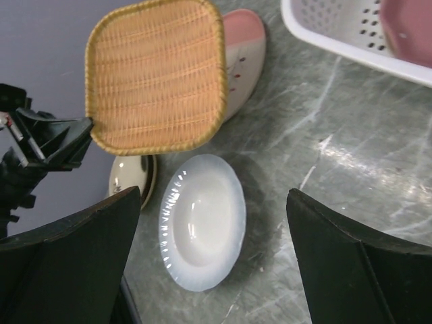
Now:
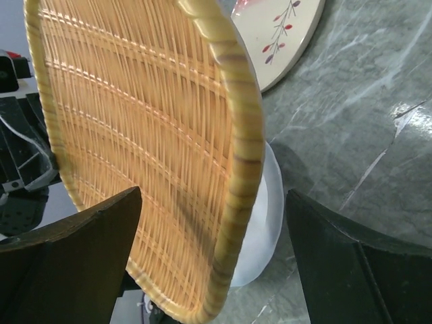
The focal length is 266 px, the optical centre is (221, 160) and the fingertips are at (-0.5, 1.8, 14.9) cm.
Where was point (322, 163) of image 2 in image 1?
[271, 178]
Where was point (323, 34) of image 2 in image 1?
[264, 83]
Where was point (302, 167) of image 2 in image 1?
[255, 183]
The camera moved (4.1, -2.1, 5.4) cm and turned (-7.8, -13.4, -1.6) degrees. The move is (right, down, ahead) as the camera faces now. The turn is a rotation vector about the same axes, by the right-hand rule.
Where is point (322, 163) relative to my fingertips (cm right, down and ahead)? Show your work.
Match in image 1: (271, 178)
Lens distortion: small
Without the rotation = (271, 178) rotated by (7.8, 13.4, 1.6) degrees = (340, 144)
Shift in y = 144 - 163 = -19 px
Pixels from centre = 144 - 160 = -16 px
Depth = (focal length × move down - pixels from centre × move ahead) / shift = (266 × (-2.1) - (-16) × 5.4) / (-19) = (-558.6 - (-86.4)) / (-19) = -472.2 / (-19) = 24.9 cm
Right of the camera = (x - centre x) × depth / focal length = (322 - 221) × 24.9 / 266 = 9.5 cm
Down from the camera = (y - centre y) × depth / focal length = (163 - 160) × 24.9 / 266 = 0.3 cm
From the fingertips = (right, down, depth) - fingertips = (9.5, 0.3, 24.9) - (-0.5, 1.8, 14.9) = (10.0, -1.5, 10.0) cm
Is that point where the fingertips would close? no
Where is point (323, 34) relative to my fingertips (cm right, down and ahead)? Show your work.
Match in image 1: (264, 83)
Lens distortion: small
Without the rotation = (264, 83) rotated by (7.8, 13.4, 1.6) degrees = (339, 37)
Shift in x = 339 - 323 = 16 px
Pixels from centre = 339 - 221 = 118 px
Depth = (focal length × move right - pixels from centre × move ahead) / shift = (266 × 4.1 - 118 × 5.4) / 16 = (1090.6 - 637.2) / 16 = 453.4 / 16 = 28.3 cm
Right of the camera ≈ 11.1 cm
Down from the camera ≈ -13.6 cm
From the fingertips = (right, down, depth) - fingertips = (11.1, -13.6, 28.3) - (-0.5, 1.8, 14.9) = (11.6, -15.4, 13.4) cm
Is that point where the fingertips would close? no
